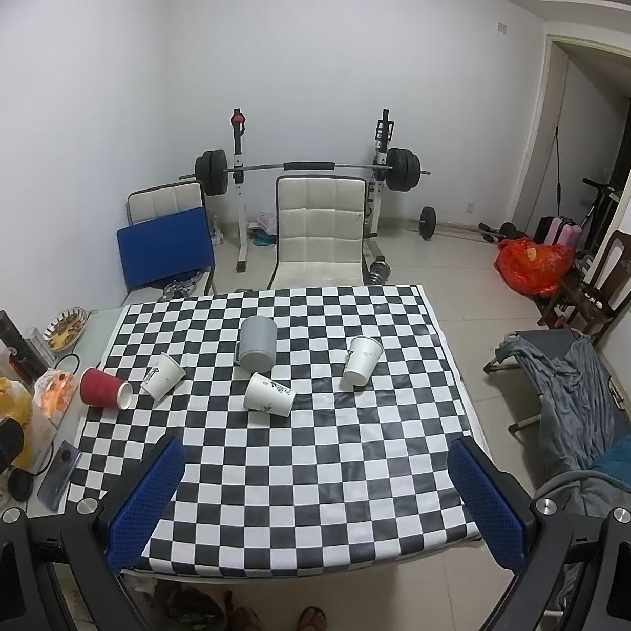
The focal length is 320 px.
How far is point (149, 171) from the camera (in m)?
1.45
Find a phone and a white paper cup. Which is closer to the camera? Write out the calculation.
Phone: pixel (63, 468), depth ≈ 49.1 cm
White paper cup: pixel (265, 394), depth ≈ 58.9 cm
Depths: 49.1 < 58.9
Answer: phone
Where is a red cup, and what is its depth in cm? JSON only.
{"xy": [100, 389], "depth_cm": 56.4}
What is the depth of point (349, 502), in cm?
51.3
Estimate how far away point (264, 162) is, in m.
2.05
